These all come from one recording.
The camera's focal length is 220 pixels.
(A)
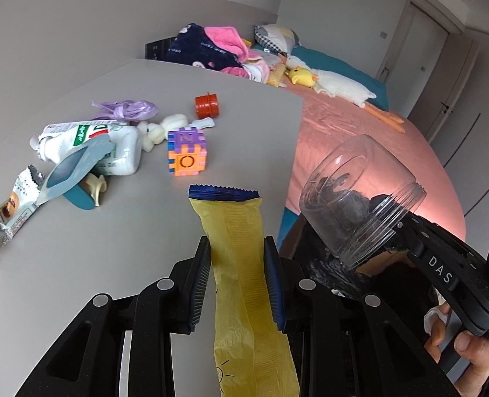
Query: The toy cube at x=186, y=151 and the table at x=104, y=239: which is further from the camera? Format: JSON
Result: {"answer": "toy cube"}
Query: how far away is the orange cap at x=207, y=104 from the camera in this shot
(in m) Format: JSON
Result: {"answer_m": 0.286}
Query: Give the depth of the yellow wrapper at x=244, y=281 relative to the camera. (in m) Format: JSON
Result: {"answer_m": 0.100}
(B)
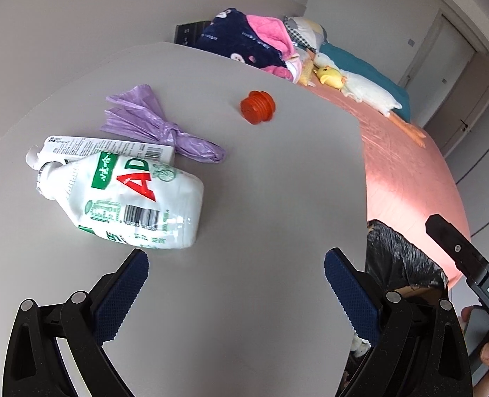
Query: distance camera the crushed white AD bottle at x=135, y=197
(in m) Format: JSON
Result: {"answer_m": 0.135}
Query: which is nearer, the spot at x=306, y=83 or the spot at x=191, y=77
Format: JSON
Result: {"answer": "spot at x=191, y=77"}
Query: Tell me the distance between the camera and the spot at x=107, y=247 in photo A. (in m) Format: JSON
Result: {"answer_m": 0.161}
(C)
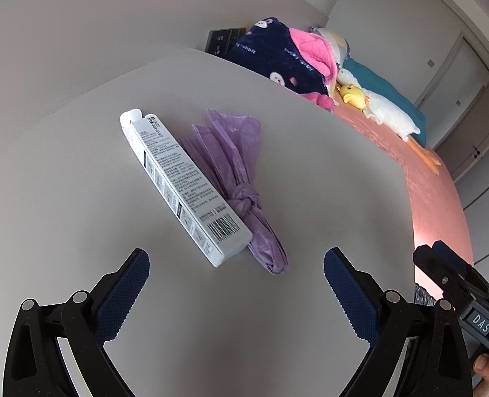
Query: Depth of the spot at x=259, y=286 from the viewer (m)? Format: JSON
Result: {"answer_m": 0.150}
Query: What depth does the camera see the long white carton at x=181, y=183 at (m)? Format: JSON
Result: {"answer_m": 0.147}
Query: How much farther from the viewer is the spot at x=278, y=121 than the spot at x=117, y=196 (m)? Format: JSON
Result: {"answer_m": 0.122}
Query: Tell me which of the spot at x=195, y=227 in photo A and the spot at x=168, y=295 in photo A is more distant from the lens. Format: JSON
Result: {"answer": "spot at x=195, y=227 in photo A"}
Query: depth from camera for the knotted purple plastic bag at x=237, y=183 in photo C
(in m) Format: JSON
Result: {"answer_m": 0.179}
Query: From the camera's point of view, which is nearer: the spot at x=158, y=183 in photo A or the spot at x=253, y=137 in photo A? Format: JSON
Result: {"answer": "spot at x=158, y=183 in photo A"}
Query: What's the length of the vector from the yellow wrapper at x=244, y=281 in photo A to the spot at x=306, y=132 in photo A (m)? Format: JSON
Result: {"answer_m": 0.941}
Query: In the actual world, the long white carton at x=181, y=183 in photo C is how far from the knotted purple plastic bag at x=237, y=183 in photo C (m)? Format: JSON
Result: {"answer_m": 0.050}
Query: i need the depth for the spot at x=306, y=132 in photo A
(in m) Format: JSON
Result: {"answer_m": 0.929}
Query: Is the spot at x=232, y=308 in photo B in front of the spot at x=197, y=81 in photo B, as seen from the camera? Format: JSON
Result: {"answer": true}
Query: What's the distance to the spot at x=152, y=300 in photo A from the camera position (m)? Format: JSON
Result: {"answer_m": 0.067}
